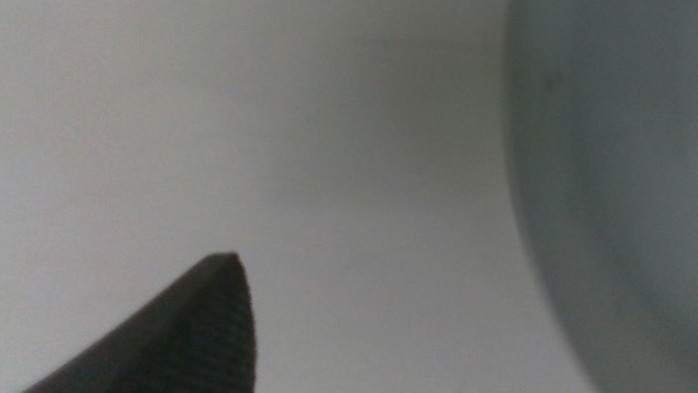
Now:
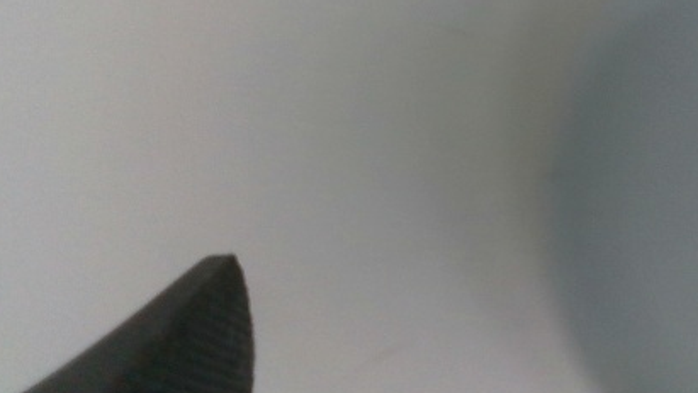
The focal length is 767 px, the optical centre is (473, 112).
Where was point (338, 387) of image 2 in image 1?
out of view
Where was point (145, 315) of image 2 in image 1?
on the gripper
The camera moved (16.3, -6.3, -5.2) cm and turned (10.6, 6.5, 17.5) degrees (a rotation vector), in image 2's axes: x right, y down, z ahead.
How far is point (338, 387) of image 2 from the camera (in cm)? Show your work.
Same point in image 1: out of view, so can't triangulate
Depth ~ 20.6 cm
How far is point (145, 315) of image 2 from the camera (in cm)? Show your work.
Same point in image 1: it moves with the camera, so can't triangulate
Depth ~ 9.6 cm
